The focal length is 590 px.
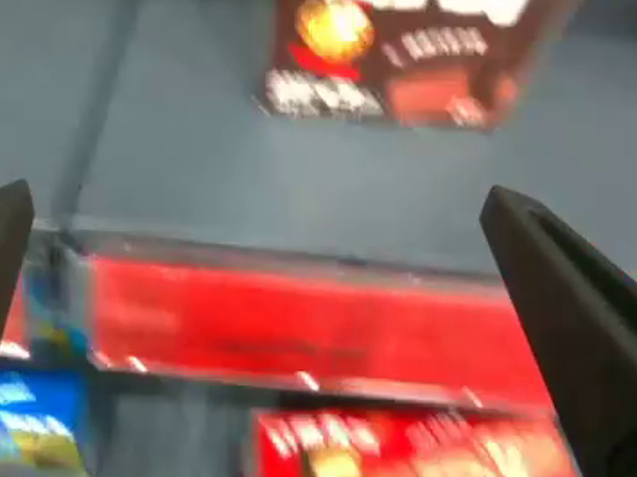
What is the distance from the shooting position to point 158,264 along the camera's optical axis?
0.584 ft

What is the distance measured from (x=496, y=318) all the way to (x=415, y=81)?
0.09m

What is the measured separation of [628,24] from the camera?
29.2 centimetres

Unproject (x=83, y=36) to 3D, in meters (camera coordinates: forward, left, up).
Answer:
(0.231, 0.098, 0.085)

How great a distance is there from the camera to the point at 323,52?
0.20m

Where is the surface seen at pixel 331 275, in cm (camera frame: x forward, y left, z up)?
(18.6, -0.3, -1.1)

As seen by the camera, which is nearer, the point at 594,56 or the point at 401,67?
the point at 401,67

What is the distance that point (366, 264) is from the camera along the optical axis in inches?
7.51

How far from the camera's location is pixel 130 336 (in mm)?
190

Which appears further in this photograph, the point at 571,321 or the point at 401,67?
the point at 401,67

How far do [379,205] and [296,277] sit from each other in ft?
0.14

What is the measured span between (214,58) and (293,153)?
0.06 meters

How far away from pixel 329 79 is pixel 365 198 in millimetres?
44

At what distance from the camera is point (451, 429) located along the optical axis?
1.625 ft

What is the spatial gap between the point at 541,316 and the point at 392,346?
9.3cm

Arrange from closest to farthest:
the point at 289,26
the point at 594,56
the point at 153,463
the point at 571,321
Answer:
the point at 571,321, the point at 289,26, the point at 594,56, the point at 153,463

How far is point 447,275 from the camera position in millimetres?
194

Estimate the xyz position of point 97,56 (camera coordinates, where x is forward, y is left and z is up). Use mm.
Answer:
(226, 90, 74)

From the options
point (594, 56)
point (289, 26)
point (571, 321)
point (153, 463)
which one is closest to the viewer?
point (571, 321)

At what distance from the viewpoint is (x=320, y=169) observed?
211 millimetres

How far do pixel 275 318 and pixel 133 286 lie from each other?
0.05 metres

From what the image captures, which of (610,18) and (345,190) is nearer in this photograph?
(345,190)

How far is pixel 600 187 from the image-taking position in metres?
0.23
